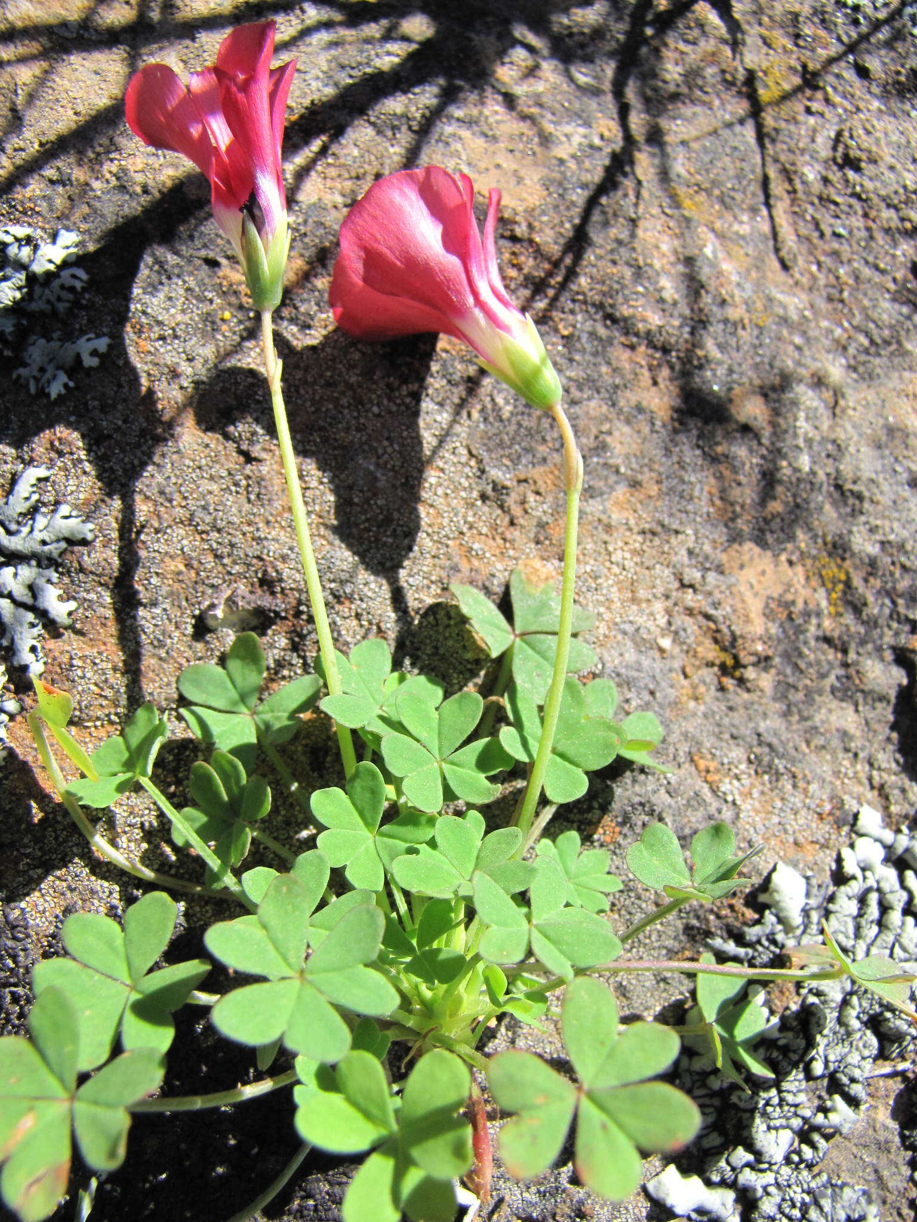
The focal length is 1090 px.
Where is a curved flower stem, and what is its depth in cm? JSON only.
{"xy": [302, 530], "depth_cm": 9.2}
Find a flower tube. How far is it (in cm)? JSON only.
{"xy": [230, 143], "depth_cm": 9.3}
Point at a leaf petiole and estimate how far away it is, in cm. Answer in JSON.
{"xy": [102, 840], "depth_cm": 9.3}
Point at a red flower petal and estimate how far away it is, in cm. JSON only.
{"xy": [378, 309], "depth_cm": 10.1}
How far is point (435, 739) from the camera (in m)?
0.094
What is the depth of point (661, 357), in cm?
11.6
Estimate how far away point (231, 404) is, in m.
0.107
